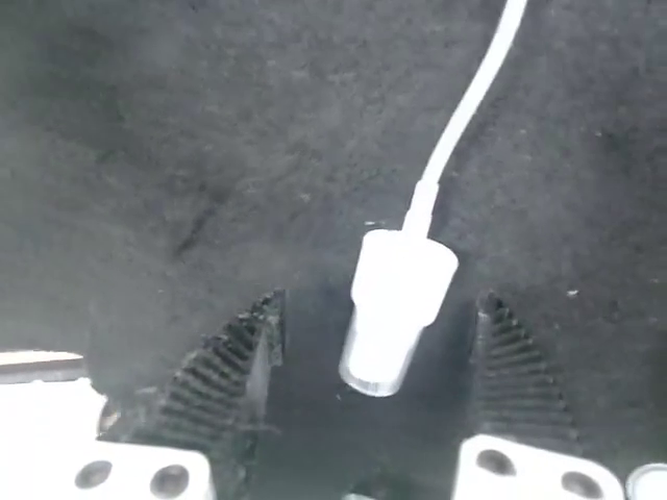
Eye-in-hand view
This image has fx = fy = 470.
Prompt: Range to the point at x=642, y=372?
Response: ~14.2cm.

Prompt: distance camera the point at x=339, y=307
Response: ~13.9cm.

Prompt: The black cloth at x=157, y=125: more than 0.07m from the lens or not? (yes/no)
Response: Yes.

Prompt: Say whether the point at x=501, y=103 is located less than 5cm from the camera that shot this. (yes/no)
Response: No.

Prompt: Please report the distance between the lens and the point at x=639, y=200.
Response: ~12.5cm.

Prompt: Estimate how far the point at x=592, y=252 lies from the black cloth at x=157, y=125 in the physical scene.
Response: ~12.2cm.

